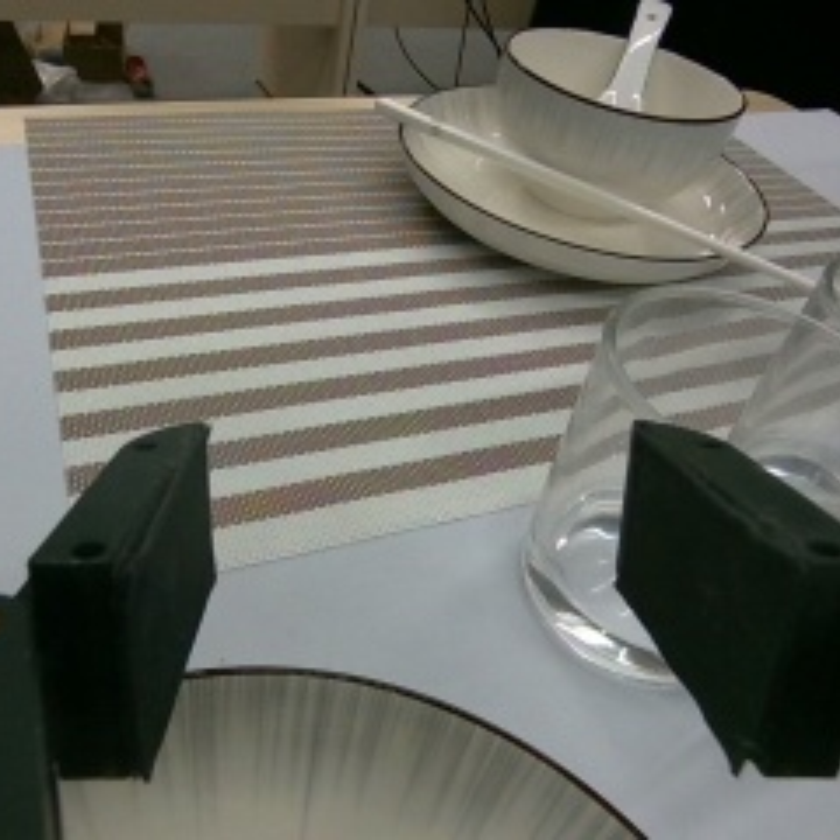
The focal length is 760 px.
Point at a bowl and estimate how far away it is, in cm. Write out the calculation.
Pixel: (642, 148)
Edges: (502, 65), (719, 154)
Apparent span = sqrt((719 - 502)**2 + (154 - 65)**2) = 235 px
Physical span ~ 10.4 cm
Depth = focal length * physical span / apparent span = 760 * 10.4 / 235 = 33.6 cm
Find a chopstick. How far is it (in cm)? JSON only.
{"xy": [397, 110], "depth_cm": 36.4}
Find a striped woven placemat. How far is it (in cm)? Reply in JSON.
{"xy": [281, 306], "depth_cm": 30.6}
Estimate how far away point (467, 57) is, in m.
2.220
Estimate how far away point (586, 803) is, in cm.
14.3
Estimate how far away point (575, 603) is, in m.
0.201
